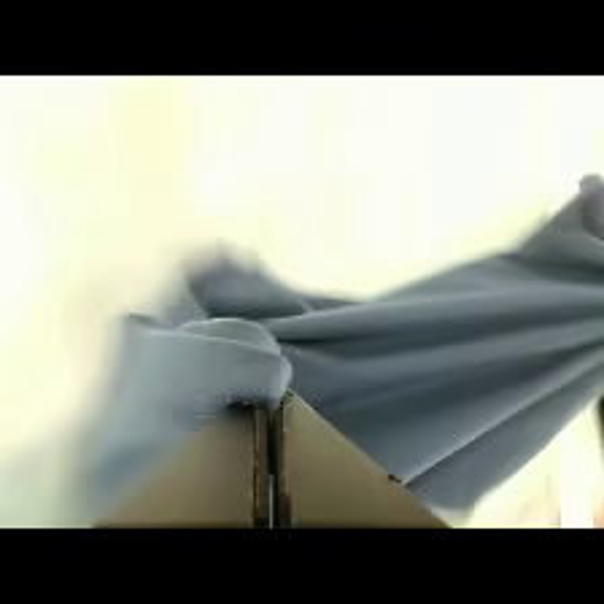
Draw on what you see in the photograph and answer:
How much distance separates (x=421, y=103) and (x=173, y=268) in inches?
12.62

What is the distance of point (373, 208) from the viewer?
0.585 m

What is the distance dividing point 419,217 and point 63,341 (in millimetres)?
373

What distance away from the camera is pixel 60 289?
1.285ft

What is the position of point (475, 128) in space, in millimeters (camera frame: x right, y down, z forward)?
(210, -200, 700)

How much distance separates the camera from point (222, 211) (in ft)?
1.536

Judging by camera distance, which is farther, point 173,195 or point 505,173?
point 505,173

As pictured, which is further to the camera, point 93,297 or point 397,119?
point 397,119

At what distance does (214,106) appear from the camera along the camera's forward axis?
451 millimetres

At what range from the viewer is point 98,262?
40.7 cm

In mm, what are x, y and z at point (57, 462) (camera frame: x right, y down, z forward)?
(-136, 92, 394)

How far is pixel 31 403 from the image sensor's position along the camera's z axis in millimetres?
384

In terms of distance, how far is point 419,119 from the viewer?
0.618 m

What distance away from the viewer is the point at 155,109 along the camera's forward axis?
0.418 metres

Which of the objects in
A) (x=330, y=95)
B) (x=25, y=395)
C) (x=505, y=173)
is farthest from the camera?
(x=505, y=173)

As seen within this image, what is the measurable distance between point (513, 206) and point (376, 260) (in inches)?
10.15

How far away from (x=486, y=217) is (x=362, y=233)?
0.684 ft

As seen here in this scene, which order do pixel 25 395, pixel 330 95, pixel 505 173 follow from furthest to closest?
1. pixel 505 173
2. pixel 330 95
3. pixel 25 395

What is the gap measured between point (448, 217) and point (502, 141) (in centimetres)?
14.8

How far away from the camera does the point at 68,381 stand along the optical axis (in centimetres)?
39.9

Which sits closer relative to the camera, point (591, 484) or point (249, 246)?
point (249, 246)

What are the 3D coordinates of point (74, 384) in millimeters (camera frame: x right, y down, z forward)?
(-129, 45, 402)

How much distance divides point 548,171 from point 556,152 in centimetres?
3.5
